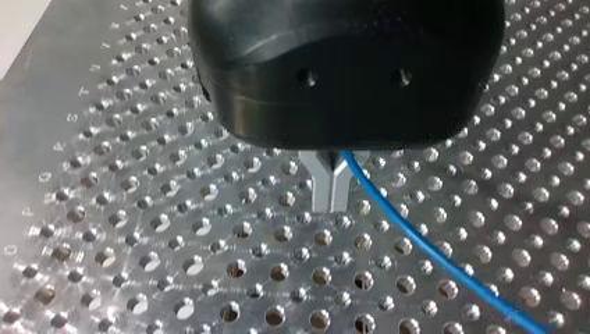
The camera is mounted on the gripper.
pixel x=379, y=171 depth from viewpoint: 9.3 inches.
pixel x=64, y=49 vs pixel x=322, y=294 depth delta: 2.7 inches.
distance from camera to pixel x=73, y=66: 10.2 inches.
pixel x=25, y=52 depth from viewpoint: 10.3 inches.
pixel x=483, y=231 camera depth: 8.7 inches.
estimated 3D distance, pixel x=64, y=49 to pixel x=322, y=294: 8.6 inches.
